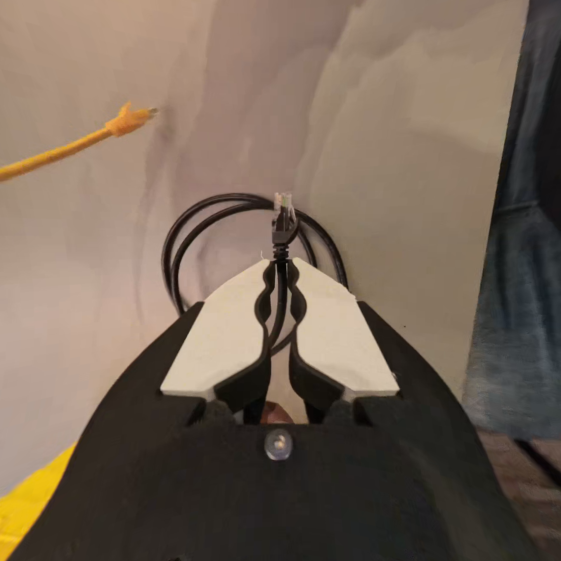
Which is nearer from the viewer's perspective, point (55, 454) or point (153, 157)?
point (153, 157)

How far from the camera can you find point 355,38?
16.7 centimetres

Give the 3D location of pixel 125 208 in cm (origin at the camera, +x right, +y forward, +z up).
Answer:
(-14.0, 21.3, 6.5)

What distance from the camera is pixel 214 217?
202 millimetres

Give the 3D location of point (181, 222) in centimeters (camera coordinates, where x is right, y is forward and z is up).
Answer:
(-8.7, 20.6, 5.1)

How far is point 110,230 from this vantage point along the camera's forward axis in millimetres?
219

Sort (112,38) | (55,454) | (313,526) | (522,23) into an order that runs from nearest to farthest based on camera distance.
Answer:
(313,526), (522,23), (112,38), (55,454)

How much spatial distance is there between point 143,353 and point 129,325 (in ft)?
0.659

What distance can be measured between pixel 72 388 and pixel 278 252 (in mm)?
299

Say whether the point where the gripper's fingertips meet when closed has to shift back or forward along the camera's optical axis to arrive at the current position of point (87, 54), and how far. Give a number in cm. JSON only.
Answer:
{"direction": "forward", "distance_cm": 4.6}

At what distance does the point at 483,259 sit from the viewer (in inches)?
7.39

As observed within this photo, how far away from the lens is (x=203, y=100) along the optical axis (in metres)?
0.187

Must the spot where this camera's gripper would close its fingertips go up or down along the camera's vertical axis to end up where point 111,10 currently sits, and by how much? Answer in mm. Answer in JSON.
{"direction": "up", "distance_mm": 196}

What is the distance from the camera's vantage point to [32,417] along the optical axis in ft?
0.924

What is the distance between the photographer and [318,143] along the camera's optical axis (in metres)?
0.184

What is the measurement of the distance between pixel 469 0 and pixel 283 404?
1.125 feet

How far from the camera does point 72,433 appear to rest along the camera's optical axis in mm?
280

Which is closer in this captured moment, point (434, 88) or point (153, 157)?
point (434, 88)

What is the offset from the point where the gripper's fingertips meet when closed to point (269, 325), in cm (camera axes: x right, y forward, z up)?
(-1.1, 7.8, -5.3)

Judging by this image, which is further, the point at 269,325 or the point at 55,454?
the point at 55,454

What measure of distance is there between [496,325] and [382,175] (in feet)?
0.583

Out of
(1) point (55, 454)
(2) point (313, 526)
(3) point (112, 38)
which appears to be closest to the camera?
(2) point (313, 526)

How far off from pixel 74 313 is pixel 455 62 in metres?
0.390

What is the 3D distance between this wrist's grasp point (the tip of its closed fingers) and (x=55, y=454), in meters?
0.388

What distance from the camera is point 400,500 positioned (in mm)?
42

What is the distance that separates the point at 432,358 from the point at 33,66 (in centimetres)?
42.1

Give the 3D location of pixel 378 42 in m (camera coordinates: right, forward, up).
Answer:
(0.069, 0.166, 0.168)
